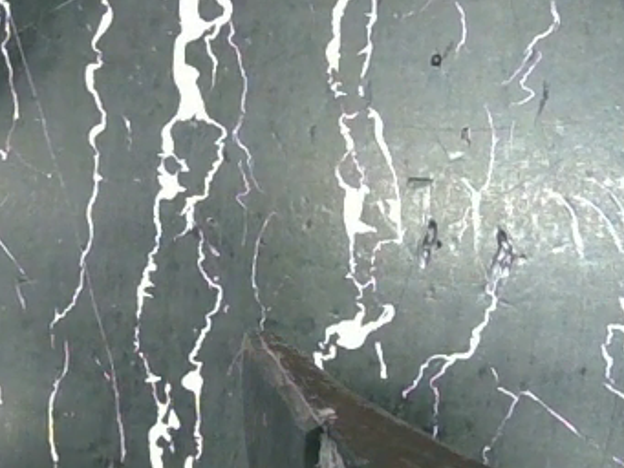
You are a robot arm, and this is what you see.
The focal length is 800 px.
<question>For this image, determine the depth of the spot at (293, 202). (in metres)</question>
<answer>I'd estimate 0.27 m.</answer>
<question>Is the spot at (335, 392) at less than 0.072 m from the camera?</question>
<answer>Nope.</answer>
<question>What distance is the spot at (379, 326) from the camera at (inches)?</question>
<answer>Roughly 10 in.</answer>
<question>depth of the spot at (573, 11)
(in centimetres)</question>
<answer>Around 26 cm.</answer>
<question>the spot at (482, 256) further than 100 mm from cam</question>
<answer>Yep.</answer>
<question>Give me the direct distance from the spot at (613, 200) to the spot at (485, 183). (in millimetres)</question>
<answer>Close to 34 mm.</answer>
